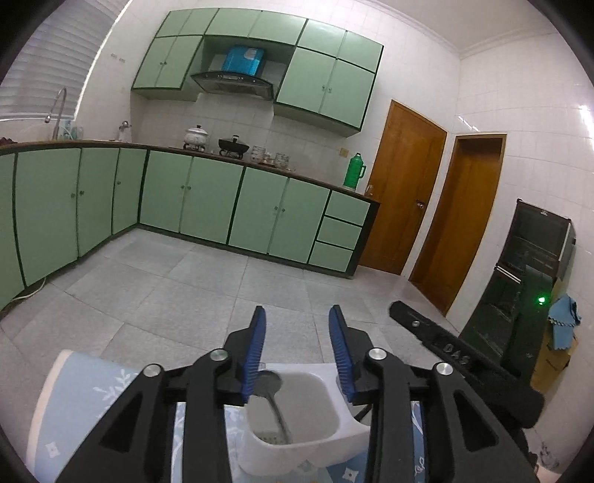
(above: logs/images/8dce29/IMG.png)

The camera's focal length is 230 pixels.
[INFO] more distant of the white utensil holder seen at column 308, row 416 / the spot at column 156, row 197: The spot at column 156, row 197.
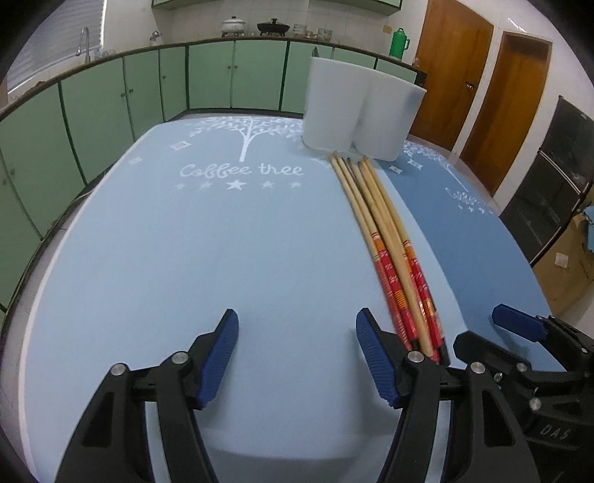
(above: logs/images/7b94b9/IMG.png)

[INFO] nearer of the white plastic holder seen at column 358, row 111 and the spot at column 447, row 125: The white plastic holder seen at column 358, row 111.
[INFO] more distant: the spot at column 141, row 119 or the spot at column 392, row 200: The spot at column 141, row 119.
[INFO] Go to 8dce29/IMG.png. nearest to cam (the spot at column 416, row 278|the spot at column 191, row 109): The spot at column 191, row 109.
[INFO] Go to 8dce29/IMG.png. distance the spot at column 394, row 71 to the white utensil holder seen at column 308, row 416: 3.1 metres.
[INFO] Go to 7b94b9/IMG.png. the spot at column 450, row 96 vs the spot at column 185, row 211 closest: The spot at column 185, row 211.
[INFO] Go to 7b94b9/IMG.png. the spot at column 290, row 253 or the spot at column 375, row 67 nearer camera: The spot at column 290, row 253.
